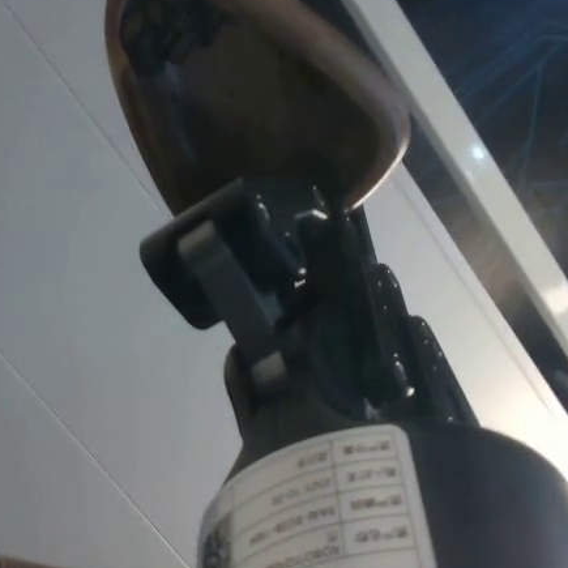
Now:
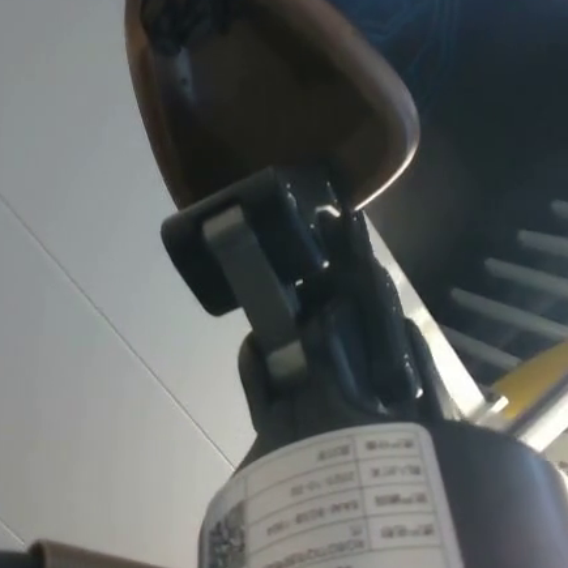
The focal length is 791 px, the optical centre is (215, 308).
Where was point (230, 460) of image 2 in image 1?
hidden
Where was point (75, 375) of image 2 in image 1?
[209, 367]
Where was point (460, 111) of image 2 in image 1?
out of view
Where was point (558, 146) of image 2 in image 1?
out of view
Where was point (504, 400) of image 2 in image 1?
out of view
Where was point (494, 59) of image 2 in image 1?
out of view
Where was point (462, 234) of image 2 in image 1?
out of view
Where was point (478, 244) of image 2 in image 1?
out of view
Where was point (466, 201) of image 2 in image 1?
out of view
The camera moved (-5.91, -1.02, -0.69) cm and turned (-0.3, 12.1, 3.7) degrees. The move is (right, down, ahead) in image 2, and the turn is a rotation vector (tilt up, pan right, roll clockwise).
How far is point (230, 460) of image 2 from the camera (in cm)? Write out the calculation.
Same point in image 1: hidden, so can't triangulate
Estimated depth ≈ 167.6 cm
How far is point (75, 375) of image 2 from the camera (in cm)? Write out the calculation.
Same point in image 1: (209, 367)
Lens distortion: small
Corrected for the turn = (209, 367) rotated by (0.3, -12.1, -3.7) degrees = (43, 370)
Shift in x = 43 - 75 = -32 px
Pixels from centre = 43 - 215 = -172 px
Depth = (focal length × move right - pixels from centre × move ahead) / shift = (791 × (-5.91) - (-172) × (-0.69)) / (-32) = (-4674.81 - 118.68) / (-32) = -4793.49 / (-32) = 149.8 cm
